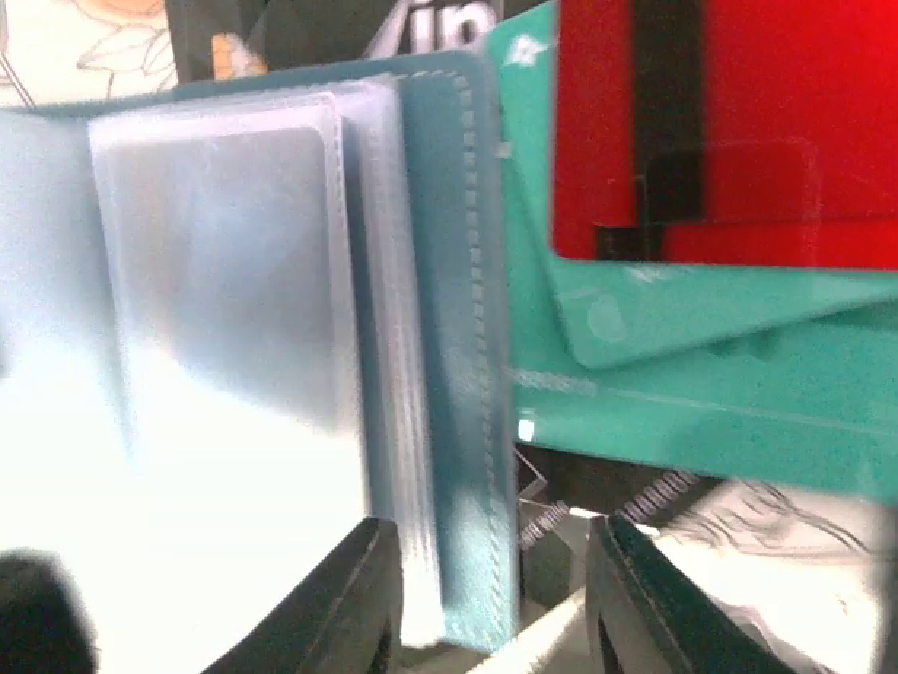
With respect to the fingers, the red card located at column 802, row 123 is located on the right.
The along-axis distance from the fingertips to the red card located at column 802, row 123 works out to 0.6 in.
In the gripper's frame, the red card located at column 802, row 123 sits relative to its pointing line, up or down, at 2.4 in up.
